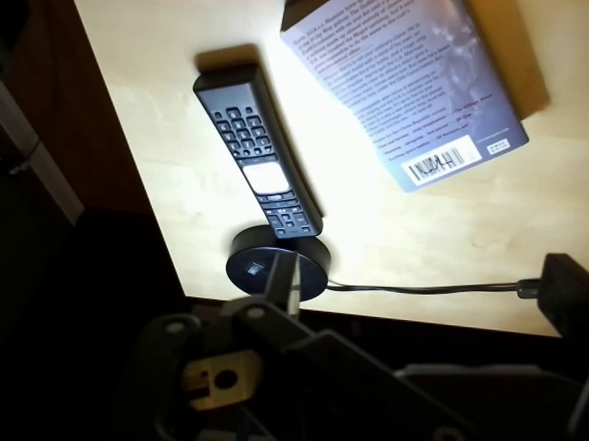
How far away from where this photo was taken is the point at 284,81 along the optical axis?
0.35m

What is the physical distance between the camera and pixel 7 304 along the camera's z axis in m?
1.72

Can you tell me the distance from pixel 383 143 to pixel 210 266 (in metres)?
0.31

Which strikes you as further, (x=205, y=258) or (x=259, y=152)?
(x=205, y=258)

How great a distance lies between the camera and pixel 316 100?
356 millimetres

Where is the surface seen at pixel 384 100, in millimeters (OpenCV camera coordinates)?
(61, -81, 300)

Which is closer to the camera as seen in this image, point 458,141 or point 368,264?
point 458,141

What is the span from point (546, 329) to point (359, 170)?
1.224 ft

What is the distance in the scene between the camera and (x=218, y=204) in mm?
471

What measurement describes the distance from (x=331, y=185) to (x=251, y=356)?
32.7 centimetres

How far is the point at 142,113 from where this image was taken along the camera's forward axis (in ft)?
1.31

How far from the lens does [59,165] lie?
1812mm

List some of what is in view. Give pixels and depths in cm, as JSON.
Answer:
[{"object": "dark remote", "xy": [262, 154], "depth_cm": 37.1}, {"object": "book", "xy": [408, 92], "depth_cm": 29.4}]

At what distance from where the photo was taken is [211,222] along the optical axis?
0.49m

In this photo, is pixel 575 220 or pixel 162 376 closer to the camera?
pixel 162 376

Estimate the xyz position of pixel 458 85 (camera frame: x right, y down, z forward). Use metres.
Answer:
(0.106, -0.088, 0.286)

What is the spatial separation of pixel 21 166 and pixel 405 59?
1.74 m

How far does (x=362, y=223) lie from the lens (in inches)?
18.23
